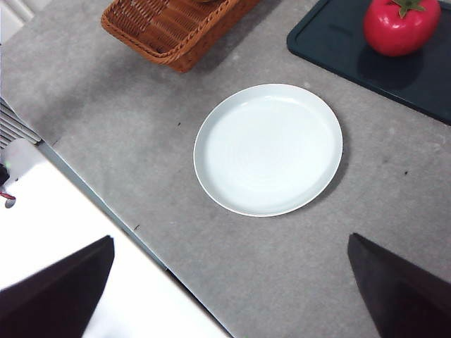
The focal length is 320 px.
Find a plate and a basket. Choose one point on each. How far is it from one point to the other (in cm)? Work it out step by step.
Plate: pixel (268, 149), depth ≈ 40.6 cm
Basket: pixel (177, 24), depth ≈ 54.7 cm
Offset in the image plane ≈ 26.3 cm
Depth offset = 54.7 − 40.6 = 14.1 cm
Straight-line distance = √(offset in the image plane² + depth offset²) = √(26.3² + 14.1²) = 29.8 cm
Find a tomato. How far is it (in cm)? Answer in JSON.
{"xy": [401, 27], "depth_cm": 36.4}
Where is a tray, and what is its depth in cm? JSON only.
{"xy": [338, 42], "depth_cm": 44.7}
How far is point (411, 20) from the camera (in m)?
0.360
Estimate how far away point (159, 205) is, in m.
0.418
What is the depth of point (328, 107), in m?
0.391
